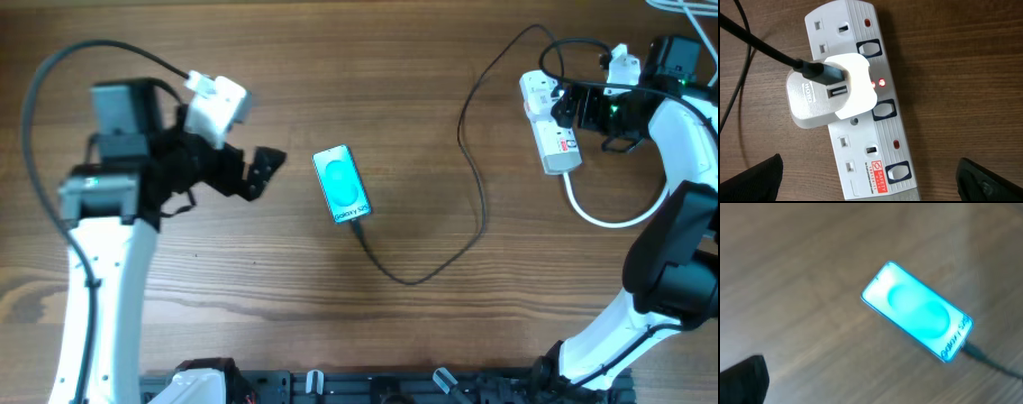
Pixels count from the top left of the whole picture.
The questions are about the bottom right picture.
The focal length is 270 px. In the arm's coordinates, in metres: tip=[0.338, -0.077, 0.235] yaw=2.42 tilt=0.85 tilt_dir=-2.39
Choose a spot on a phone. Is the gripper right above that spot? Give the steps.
Phone: pixel (918, 311)
Going straight down, the gripper lands at: (874, 378)
Offset right in the picture: about 0.053 m
Offset up in the picture: about 0.083 m
Picture right, in the arm's axes = (cos(yaw), sin(yaw)) = (cos(2.42), sin(2.42)) = (-0.751, 0.661)
Picture up, in the arm's axes = (-sin(yaw), cos(yaw)) = (-0.661, -0.751)
Move = offset right * picture right + offset up * picture up = 0.053 * (-0.751, 0.661) + 0.083 * (-0.661, -0.751) = (-0.095, -0.027) m
New position = tip + move = (0.338, -0.077) + (-0.095, -0.027) = (0.243, -0.104) m
Distance to move = sqrt((-0.095)^2 + (-0.027)^2) = 0.099 m
Lined up (within 0.02 m)? 0.099 >= 0.02, so no
